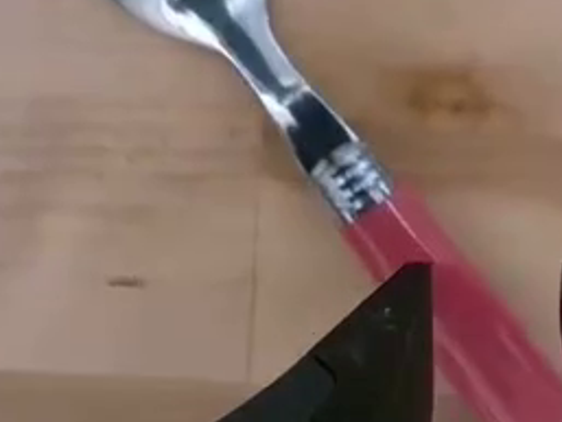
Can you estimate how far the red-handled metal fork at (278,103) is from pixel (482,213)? 4.1 centimeters
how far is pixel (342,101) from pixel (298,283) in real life 3.4 centimeters
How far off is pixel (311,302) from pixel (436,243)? 2.7 centimeters
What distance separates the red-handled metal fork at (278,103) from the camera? 11.8 centimeters
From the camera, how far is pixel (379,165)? 11.7 centimeters
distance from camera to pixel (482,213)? 12.4 centimeters
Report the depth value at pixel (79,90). 12.7 centimeters
